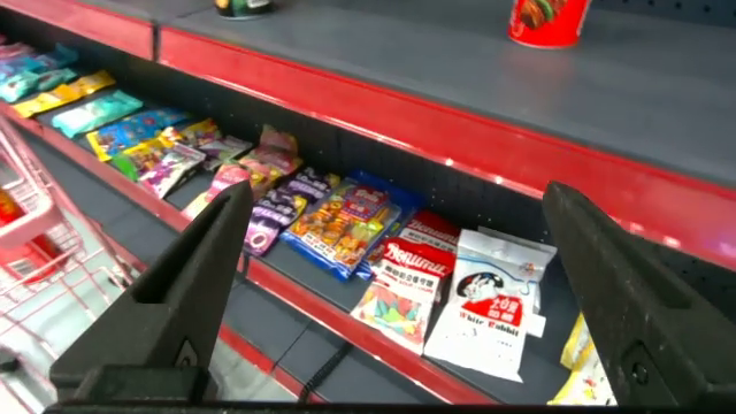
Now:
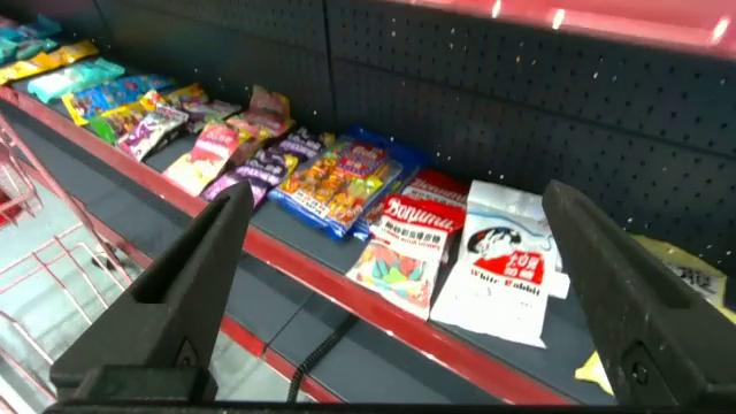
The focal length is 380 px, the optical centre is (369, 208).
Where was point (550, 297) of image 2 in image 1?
[527, 336]
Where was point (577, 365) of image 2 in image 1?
[548, 398]
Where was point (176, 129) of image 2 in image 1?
[194, 168]
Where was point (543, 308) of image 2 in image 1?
[521, 347]
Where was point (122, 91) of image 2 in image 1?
[141, 127]
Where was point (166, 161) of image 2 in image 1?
[185, 199]
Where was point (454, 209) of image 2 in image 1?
[446, 254]
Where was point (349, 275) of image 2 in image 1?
[353, 313]
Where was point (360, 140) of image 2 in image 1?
[362, 183]
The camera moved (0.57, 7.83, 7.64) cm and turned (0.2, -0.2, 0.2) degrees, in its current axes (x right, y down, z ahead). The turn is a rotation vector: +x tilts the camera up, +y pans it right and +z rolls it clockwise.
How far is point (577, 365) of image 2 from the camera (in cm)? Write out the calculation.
Match in image 1: (548, 398)
Lens distortion: small
Without the rotation = (548, 398) rotated by (-0.2, 0.2, -0.2) degrees = (551, 399)
Shift in y = 399 - 365 = 34 px
Pixels from centre = 399 - 208 = 191 px
Depth = (focal length · move down - pixels from centre · move ahead) / shift = (380 · 7.83 - 191 · 7.64) / 34 = (2975.4 - 1459.24) / 34 = 1516.16 / 34 = 44.6 cm
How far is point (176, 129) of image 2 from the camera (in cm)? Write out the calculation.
Match in image 1: (194, 168)
Lens distortion: small
Without the rotation = (194, 168) rotated by (-0.2, 0.2, -0.2) degrees = (196, 170)
Shift in y = 170 - 129 = 41 px
Pixels from centre = 170 - 208 = -38 px
Depth = (focal length · move down - pixels from centre · move ahead) / shift = (380 · 7.83 - (-38) · 7.64) / 41 = (2975.4 - (-290.32)) / 41 = 3265.72 / 41 = 79.7 cm
